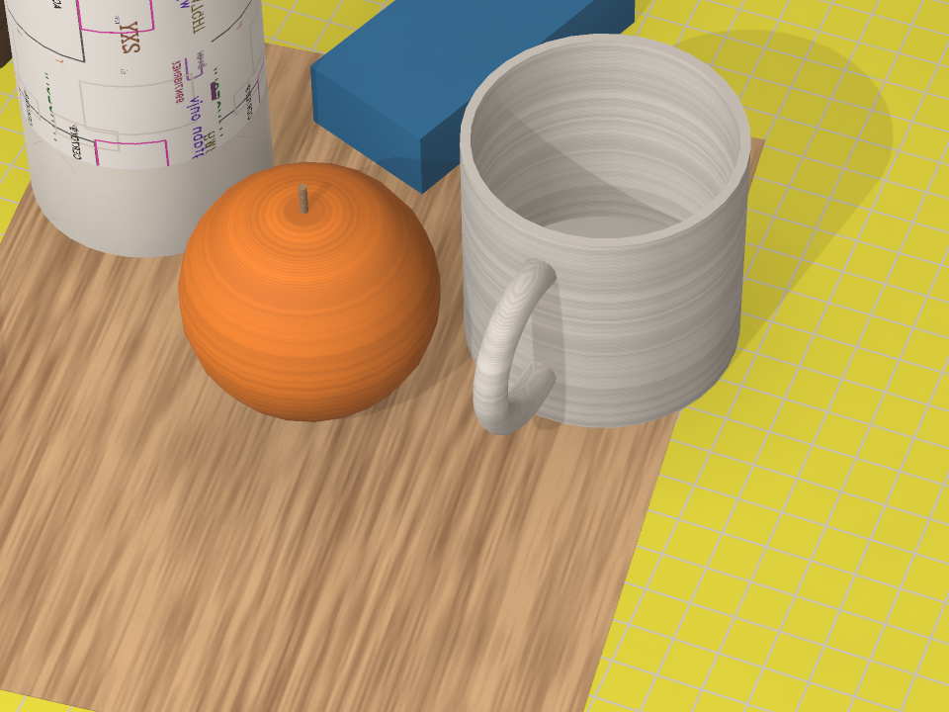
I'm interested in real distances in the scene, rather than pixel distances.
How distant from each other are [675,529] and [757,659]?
0.167 ft

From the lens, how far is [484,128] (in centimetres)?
116.0

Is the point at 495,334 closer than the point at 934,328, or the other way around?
the point at 495,334

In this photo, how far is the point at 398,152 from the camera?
1229 millimetres

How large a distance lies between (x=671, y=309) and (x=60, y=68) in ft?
0.632

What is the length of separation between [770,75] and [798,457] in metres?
0.155

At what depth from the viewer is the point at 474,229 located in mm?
1142

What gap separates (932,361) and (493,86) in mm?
158

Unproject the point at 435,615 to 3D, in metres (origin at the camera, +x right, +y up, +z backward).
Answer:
(-0.011, -0.074, -1.130)

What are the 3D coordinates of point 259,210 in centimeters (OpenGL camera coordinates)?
(-6.2, 4.2, -113.7)

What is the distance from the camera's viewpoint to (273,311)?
1126 millimetres

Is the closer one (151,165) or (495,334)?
(495,334)

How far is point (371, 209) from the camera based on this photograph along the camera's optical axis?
3.741 ft

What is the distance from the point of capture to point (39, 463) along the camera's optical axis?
1.167 meters

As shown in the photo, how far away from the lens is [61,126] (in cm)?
118.3

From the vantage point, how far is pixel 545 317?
3.742ft
